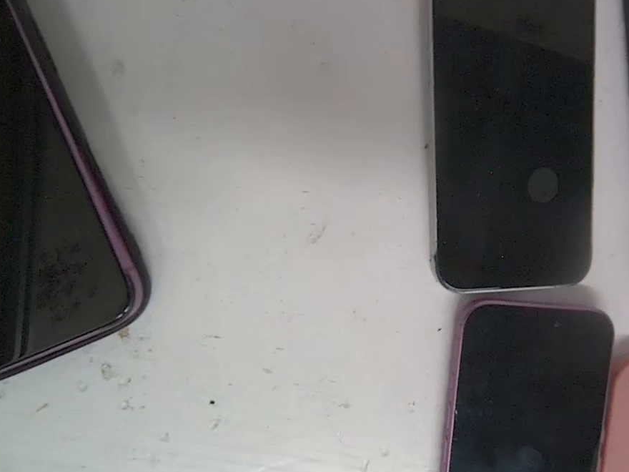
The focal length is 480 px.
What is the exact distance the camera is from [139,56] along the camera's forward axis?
0.198 m

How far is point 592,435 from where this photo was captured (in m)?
0.197

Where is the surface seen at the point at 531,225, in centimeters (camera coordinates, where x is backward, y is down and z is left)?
(-19.6, -0.4, -9.4)

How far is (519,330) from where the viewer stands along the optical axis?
19.5 centimetres

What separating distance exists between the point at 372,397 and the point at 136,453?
0.095 meters

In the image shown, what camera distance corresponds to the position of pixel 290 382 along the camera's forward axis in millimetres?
201

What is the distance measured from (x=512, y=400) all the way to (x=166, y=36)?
0.644ft

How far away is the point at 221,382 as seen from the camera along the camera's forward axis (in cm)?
20.1

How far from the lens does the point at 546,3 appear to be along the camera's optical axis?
19.3cm

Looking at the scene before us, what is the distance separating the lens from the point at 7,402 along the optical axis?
20.1 cm

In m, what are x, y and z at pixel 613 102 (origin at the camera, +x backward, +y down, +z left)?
(-0.200, -0.056, -0.135)

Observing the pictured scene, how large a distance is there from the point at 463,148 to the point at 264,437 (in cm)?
13.9

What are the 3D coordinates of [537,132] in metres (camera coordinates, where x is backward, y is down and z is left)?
(-0.195, -0.041, -0.096)

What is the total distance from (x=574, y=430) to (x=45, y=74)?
9.72 inches

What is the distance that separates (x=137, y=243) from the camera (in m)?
0.200

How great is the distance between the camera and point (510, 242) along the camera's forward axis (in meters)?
0.196

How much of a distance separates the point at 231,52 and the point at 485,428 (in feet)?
0.585

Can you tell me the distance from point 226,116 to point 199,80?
16 mm
